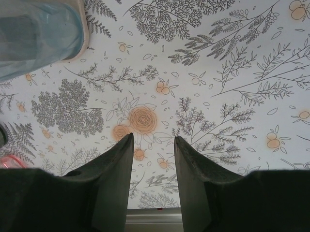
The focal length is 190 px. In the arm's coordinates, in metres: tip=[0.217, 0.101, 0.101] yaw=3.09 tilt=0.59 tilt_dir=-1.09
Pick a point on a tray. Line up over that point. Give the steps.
Tray: at (85, 29)
Where the gripper would land: (178, 104)
Gap right in the image ≈ -0.110 m
Gap up in the image ≈ 0.085 m
Image right, in the arm's axes = (cos(yaw), sin(yaw)) = (cos(3.09), sin(3.09)) = (-0.999, 0.052)
Image up, in the arm's axes = (-sin(yaw), cos(yaw)) = (-0.052, -0.999)
Move = gap right · image right + gap up · image up = -0.110 · (-0.999, 0.052) + 0.085 · (-0.052, -0.999) = (0.105, -0.091) m
New position = tip + move = (0.217, 0.101) + (0.105, -0.091) = (0.322, 0.010) m
Length of the move = √(0.105² + (-0.091)²) = 0.139 m
Lined up already (within 0.02 m)? 0.139 ≥ 0.02, so no
